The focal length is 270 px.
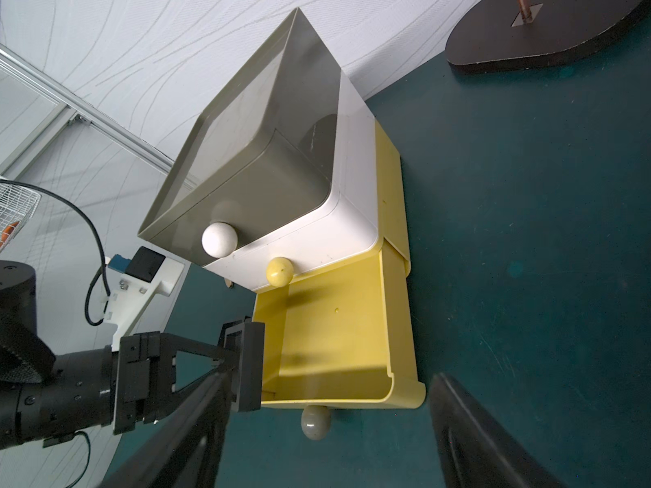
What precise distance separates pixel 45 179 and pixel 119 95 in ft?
0.766

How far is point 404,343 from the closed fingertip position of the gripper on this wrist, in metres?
0.163

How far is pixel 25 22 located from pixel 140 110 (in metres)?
0.213

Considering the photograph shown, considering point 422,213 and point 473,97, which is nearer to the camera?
point 422,213

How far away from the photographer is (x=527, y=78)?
0.327 m

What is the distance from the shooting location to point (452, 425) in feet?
0.252

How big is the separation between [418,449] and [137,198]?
31.18 inches

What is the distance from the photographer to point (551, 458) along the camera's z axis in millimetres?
185

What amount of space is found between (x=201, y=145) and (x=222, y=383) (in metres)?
0.281

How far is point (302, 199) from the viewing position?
0.205 meters

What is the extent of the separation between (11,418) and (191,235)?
172 mm

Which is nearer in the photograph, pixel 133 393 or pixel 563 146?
pixel 133 393

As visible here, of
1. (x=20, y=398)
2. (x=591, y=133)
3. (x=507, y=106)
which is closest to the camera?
(x=20, y=398)

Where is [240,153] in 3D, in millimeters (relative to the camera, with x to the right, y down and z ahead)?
(-54, -53, 170)

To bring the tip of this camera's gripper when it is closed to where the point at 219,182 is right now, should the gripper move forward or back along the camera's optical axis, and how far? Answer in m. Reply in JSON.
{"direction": "forward", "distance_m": 0.093}

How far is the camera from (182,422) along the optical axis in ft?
0.244

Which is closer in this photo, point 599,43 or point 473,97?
point 599,43

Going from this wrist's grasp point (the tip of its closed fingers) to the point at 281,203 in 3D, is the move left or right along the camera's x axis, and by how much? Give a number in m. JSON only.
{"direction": "left", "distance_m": 0.037}

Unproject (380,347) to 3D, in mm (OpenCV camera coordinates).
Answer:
(57, 101, 289)

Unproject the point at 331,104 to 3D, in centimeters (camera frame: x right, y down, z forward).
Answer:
(0.6, -12.3, 25.6)

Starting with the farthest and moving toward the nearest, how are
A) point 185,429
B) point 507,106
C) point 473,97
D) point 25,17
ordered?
1. point 25,17
2. point 473,97
3. point 507,106
4. point 185,429

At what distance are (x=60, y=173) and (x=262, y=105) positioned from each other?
27.28 inches

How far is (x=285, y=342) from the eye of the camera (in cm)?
37.6

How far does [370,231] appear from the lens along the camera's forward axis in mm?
247

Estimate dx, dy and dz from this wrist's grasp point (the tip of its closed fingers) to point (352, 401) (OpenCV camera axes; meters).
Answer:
(0.019, 0.070, 0.129)

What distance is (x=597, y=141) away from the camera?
252 mm

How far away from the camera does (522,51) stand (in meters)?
0.322
